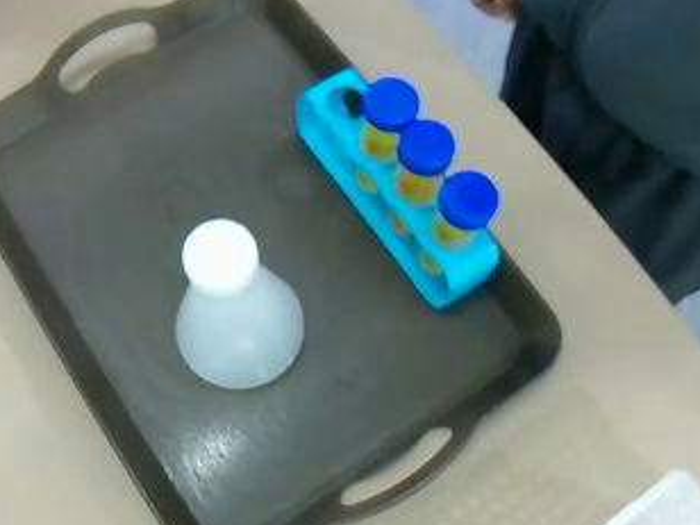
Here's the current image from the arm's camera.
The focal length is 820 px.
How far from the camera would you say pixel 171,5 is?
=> Maybe 0.618 meters.
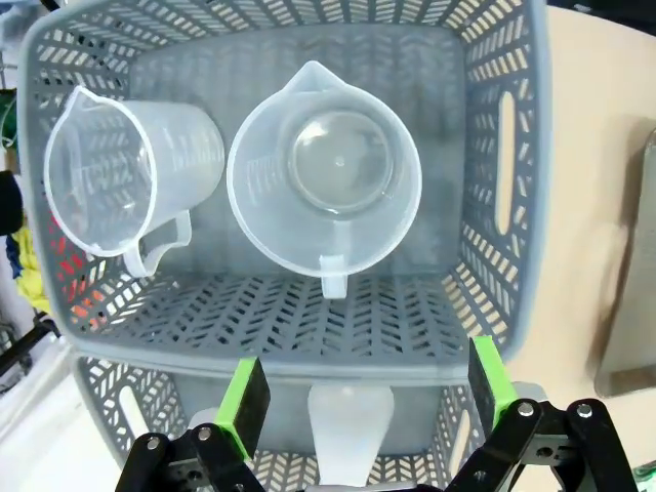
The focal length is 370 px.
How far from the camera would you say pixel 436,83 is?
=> Maybe 0.255 meters.
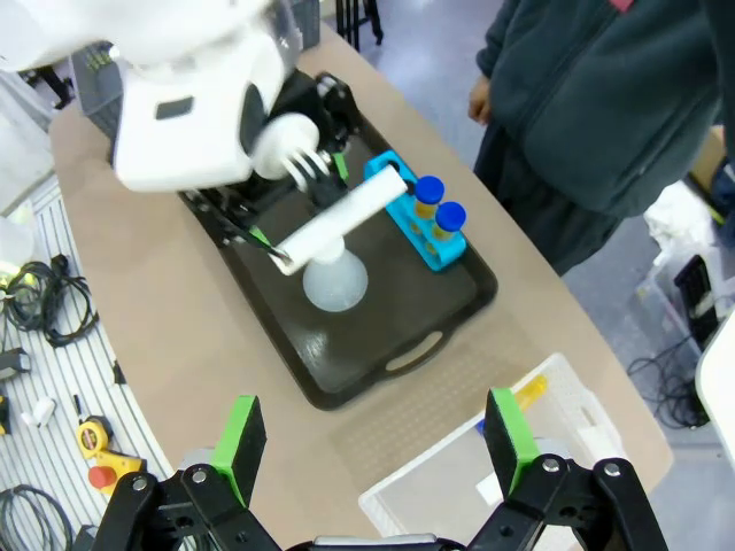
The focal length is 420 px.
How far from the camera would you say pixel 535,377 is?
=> Maybe 0.456 meters.
